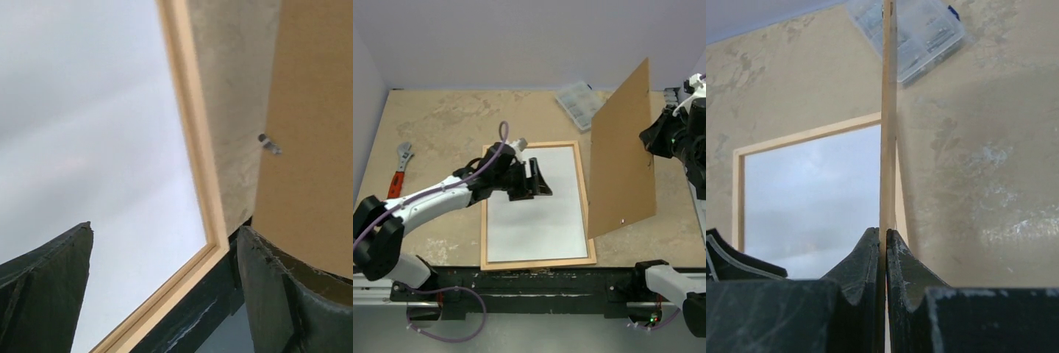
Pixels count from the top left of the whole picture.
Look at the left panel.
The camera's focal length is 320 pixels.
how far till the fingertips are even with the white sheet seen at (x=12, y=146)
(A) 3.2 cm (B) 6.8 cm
(B) 6.8 cm
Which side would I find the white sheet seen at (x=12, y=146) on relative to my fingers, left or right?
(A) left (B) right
(A) left
